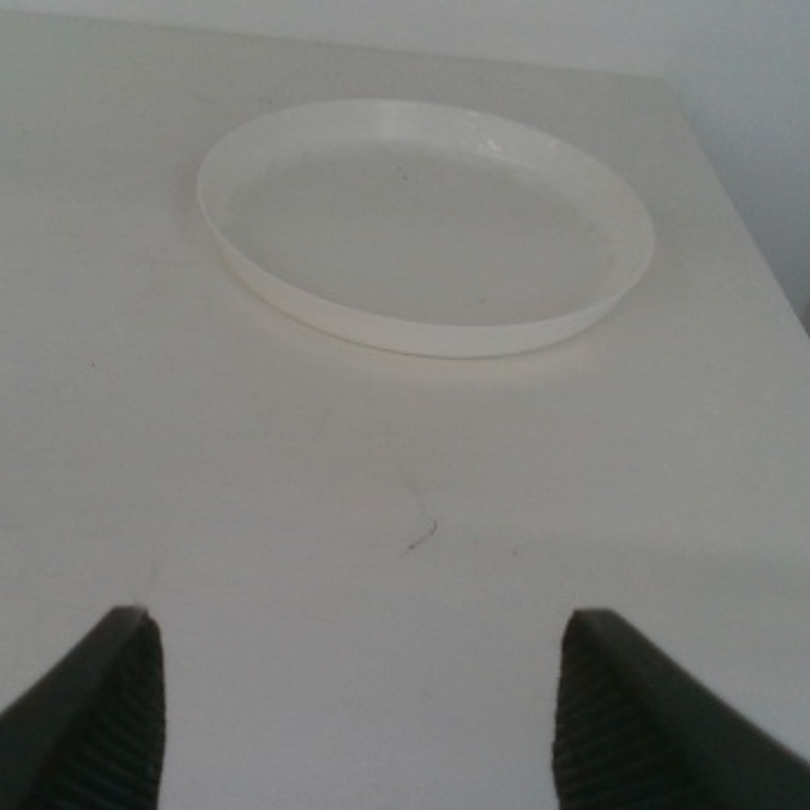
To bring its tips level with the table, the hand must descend 120 millimetres.
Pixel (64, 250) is 0 millimetres above the table.
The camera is 219 millimetres above the table.
